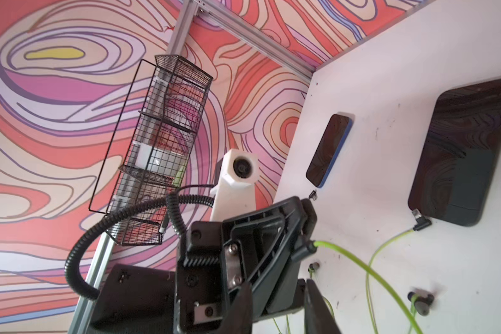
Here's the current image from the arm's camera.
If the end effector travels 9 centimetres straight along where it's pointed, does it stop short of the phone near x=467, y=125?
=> yes
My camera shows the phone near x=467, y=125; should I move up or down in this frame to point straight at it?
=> up
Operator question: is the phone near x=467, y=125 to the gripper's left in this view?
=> no
